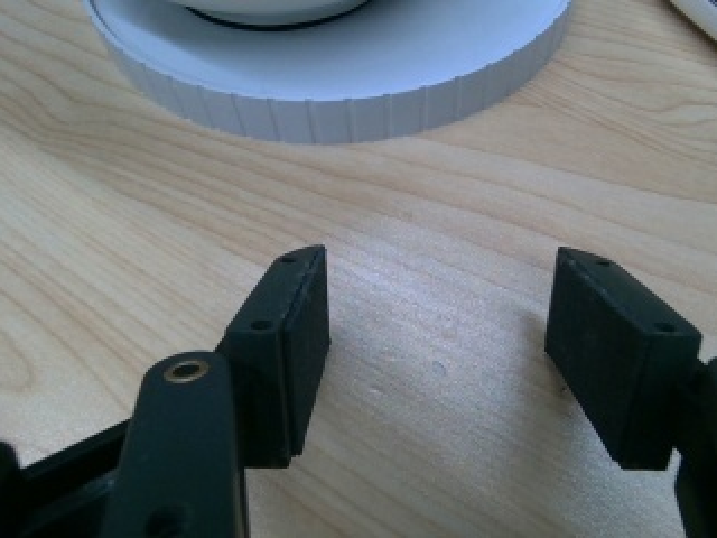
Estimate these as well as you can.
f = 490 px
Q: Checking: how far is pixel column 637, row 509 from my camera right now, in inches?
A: 3.4in
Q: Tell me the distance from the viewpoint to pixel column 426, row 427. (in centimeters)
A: 9.8cm
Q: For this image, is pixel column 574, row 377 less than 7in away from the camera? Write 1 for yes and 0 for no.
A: 1
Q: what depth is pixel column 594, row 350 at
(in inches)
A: 3.0in
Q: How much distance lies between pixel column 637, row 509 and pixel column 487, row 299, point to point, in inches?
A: 2.0in
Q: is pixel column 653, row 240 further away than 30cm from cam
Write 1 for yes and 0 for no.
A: 0
